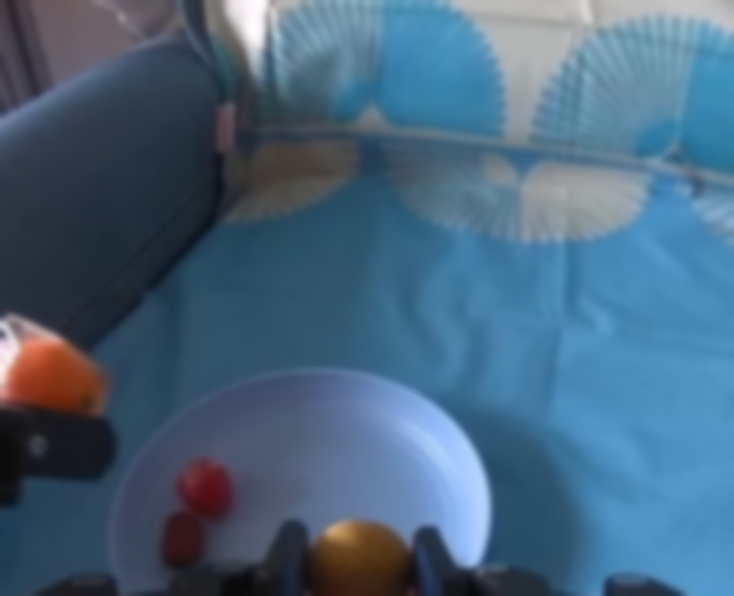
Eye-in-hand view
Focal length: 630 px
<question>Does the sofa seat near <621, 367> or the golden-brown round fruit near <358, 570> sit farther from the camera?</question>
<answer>The sofa seat</answer>
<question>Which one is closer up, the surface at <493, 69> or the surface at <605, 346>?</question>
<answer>The surface at <605, 346></answer>
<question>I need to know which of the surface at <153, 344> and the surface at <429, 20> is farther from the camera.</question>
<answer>The surface at <429, 20></answer>
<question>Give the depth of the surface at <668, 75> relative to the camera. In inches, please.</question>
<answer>21.0 inches</answer>
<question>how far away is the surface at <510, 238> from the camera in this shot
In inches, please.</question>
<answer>21.1 inches</answer>
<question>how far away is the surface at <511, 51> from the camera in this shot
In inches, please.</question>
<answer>22.4 inches</answer>
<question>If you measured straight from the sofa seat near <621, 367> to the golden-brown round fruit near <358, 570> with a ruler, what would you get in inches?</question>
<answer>13.0 inches</answer>
